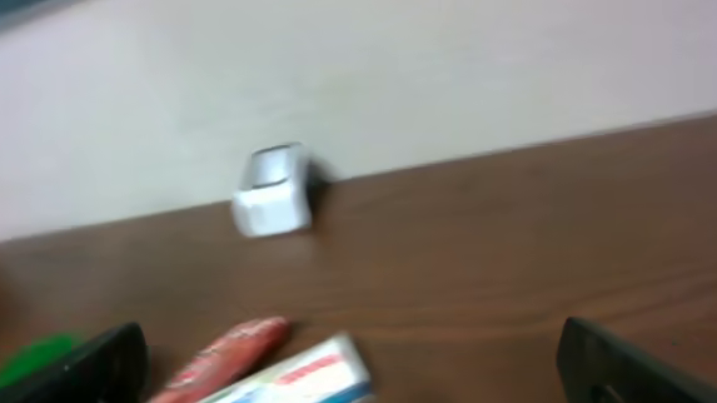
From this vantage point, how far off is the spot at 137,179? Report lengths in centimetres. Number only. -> 69.6
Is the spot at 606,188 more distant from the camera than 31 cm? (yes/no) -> Yes.
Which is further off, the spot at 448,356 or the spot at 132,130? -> spot at 132,130
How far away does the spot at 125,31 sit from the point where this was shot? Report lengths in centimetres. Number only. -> 58.0
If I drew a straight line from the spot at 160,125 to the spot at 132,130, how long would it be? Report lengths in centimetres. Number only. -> 5.7
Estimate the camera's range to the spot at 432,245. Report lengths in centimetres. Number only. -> 42.1
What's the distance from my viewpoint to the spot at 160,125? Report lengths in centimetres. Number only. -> 64.1
